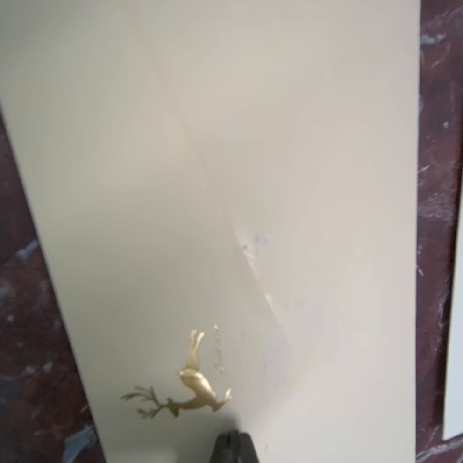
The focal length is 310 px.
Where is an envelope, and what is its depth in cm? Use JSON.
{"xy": [210, 116], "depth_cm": 7.7}
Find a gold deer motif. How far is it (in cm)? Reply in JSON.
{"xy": [191, 375], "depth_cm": 8.9}
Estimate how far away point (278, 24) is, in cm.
7.8
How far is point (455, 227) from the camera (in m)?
0.113
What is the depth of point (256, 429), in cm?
10.0
